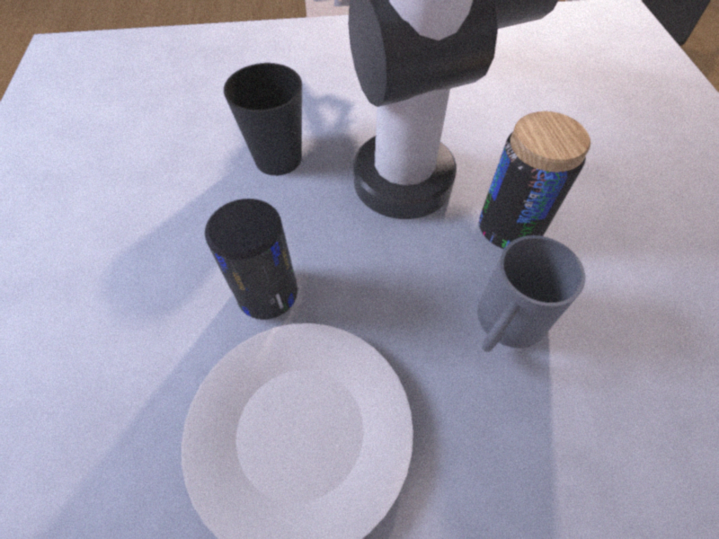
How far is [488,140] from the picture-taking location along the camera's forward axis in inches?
24.02

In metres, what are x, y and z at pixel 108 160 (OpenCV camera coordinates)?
(-0.334, -0.145, 0.593)

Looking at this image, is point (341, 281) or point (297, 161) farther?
point (297, 161)

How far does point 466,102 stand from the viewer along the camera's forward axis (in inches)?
25.69

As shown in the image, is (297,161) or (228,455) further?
(297,161)

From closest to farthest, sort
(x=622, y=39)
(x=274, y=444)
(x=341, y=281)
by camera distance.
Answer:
(x=274, y=444) → (x=341, y=281) → (x=622, y=39)

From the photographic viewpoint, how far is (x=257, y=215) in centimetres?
38.6

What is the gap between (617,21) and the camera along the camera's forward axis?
30.15 inches

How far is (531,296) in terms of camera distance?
476mm

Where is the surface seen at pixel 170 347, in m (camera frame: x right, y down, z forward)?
(-0.192, 0.079, 0.452)

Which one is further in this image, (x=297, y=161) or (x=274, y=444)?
(x=297, y=161)

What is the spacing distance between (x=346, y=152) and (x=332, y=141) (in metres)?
0.029

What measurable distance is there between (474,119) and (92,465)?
0.604 meters

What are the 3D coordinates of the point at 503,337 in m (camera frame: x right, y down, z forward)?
(0.142, 0.067, 0.439)

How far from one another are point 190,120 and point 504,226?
0.458 m

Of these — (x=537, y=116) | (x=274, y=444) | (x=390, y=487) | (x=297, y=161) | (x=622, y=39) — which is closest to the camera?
(x=390, y=487)

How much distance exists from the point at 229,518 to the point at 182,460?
63 millimetres

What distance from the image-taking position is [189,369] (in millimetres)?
439

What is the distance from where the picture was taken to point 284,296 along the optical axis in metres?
0.444

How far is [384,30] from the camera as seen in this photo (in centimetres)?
35.5

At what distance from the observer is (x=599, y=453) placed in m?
0.396

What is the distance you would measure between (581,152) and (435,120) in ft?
0.460

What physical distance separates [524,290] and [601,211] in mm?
163
